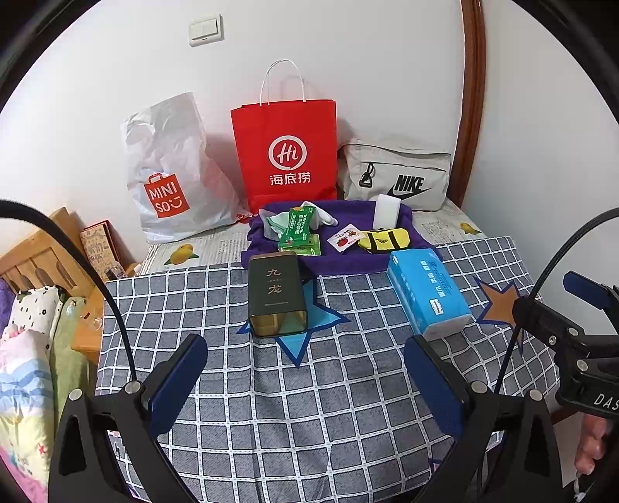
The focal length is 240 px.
[request] How far away does the yellow pouch sit from the point where this was shot in centimetres? A rough figure will do.
[reply] about 47 centimeters
[request] How far away does the Miniso plastic bag seen at [170, 182] sit from the point where this was shot in centimetres? A rough figure will do.
[reply] about 40 centimeters
[request] How far away does the small sachet sit from the point where this was shot in centimetres? A rough figure will do.
[reply] about 47 centimeters
[request] How far away does the blue tissue pack sit from the point where this was shot in centimetres? A rough figure will do.
[reply] about 32 centimeters
[request] How far away does the white block sit from the point where this was shot in centimetres? A rough figure will do.
[reply] about 48 centimeters
[request] How far away does the dark green tin sit from the point where this was shot in centimetres? A rough figure will do.
[reply] about 32 centimeters
[request] Who's farther from the camera here, the grey Nike bag seen at [398, 178] or the checked tablecloth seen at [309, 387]?
[reply] the grey Nike bag
[request] What width must the gripper clear to close on the white block in centimetres? A rough figure will do.
[reply] about 5 centimeters
